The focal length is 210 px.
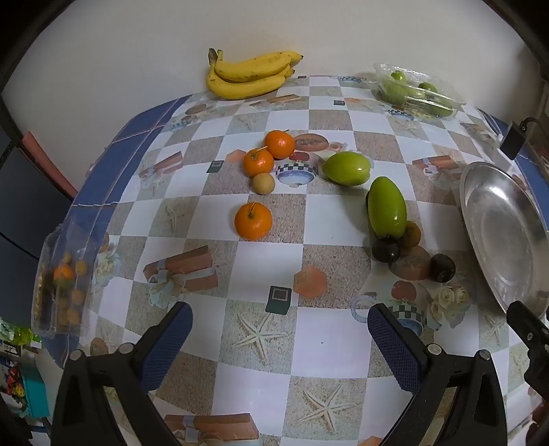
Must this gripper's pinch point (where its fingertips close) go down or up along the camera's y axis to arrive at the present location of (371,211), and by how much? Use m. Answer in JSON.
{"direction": "up", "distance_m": 0.062}

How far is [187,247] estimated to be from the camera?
0.224 meters

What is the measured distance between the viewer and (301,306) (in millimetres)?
178

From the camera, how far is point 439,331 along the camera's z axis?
5.63 inches

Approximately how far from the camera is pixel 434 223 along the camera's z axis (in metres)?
0.191

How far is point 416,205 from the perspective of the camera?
204 mm

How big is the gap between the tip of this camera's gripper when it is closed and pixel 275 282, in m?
0.061

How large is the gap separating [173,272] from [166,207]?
0.328 ft

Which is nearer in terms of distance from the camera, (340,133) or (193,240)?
(193,240)

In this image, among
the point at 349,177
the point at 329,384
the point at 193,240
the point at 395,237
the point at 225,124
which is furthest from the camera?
the point at 225,124

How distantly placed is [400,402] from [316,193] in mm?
234

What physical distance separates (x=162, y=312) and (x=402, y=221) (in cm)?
25.3

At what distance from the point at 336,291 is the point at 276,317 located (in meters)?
0.058

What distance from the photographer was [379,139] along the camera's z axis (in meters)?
0.255

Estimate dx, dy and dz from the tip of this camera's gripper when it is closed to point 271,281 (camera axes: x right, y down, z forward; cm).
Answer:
(-0.6, 0.2, 6.2)

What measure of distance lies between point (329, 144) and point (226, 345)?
10.75 inches

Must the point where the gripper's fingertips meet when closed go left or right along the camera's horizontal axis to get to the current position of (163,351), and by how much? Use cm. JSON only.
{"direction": "left", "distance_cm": 4.8}

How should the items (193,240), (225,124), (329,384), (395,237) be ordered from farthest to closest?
(225,124) > (193,240) > (395,237) > (329,384)

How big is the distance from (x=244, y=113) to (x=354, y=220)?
279 millimetres

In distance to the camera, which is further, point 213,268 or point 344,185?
point 344,185

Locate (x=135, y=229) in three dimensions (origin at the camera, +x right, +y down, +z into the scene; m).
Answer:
(-0.205, -0.017, 0.252)

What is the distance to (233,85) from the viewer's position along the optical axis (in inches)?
13.57

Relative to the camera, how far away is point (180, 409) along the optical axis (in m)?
0.144

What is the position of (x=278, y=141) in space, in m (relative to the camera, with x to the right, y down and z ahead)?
(0.000, -0.120, 0.235)

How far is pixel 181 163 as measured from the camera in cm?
29.4

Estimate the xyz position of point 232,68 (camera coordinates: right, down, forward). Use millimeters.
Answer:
(-96, -360, 320)
